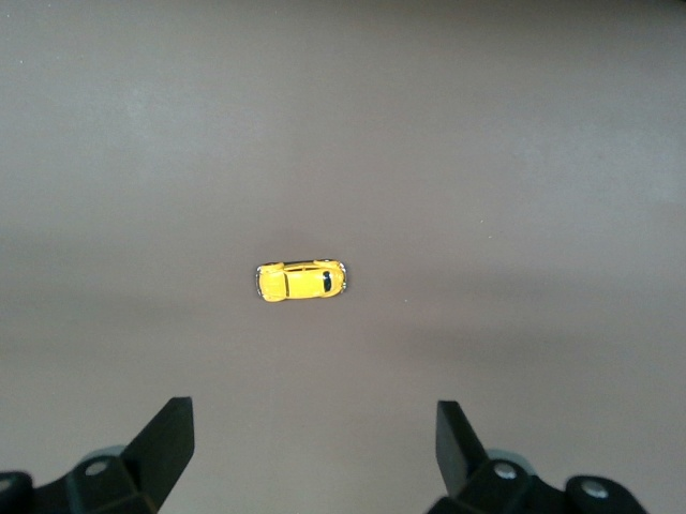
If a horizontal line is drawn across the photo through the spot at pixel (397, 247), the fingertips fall below it.
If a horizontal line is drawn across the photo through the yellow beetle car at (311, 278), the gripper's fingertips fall below it.
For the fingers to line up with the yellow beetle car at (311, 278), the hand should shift 2.7 centimeters left.
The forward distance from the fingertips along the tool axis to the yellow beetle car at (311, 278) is 33.5 centimeters.
